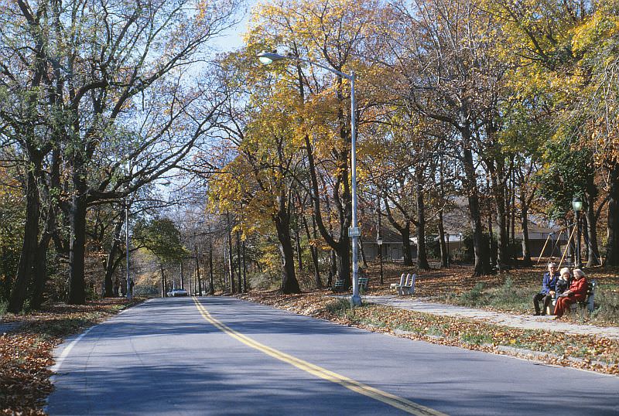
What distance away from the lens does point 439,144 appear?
25.9 meters

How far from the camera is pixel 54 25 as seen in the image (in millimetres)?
19469

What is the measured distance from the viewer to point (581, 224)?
110 feet

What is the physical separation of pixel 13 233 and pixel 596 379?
3222 centimetres

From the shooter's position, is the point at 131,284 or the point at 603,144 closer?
the point at 603,144

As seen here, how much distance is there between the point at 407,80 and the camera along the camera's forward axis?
25031mm

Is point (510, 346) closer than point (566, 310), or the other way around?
point (510, 346)

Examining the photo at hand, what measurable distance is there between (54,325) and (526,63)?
65.2ft

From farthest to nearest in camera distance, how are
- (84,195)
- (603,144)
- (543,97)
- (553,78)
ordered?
(84,195) > (543,97) > (553,78) > (603,144)

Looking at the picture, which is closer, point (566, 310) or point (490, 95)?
point (566, 310)

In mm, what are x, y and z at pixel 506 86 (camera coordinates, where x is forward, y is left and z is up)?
(23031, -7688, 4728)

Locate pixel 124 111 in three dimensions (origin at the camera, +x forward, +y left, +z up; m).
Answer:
(27.11, 8.52, 4.43)

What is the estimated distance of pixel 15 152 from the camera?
2323cm

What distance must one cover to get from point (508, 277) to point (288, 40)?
1490 centimetres

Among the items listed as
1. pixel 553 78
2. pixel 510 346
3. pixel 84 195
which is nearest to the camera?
pixel 510 346

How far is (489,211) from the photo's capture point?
36156 mm

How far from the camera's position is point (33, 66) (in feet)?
61.7

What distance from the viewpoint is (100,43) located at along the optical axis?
2117 cm

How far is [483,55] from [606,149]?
8518 mm

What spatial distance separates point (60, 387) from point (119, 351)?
12.3 ft

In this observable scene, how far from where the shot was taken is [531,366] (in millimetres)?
9586

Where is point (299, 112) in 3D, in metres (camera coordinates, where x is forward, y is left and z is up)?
(26.22, 0.46, 4.25)

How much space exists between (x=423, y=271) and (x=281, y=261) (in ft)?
58.2
